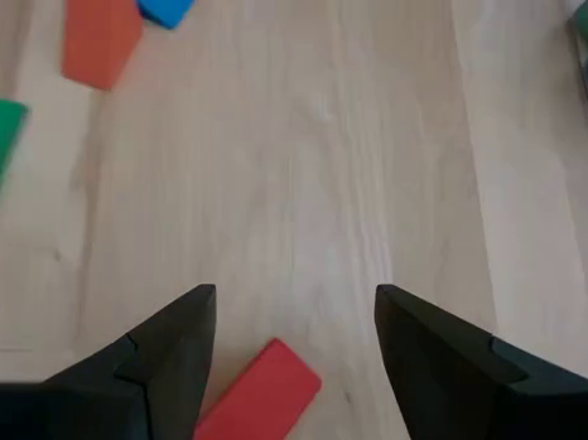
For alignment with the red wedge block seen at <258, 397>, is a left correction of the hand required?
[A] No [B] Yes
B

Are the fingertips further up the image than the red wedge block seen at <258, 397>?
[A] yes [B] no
A

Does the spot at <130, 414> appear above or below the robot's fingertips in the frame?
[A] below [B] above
A

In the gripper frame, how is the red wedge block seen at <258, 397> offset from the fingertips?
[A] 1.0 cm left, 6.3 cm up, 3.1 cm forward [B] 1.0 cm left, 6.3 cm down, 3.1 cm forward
B

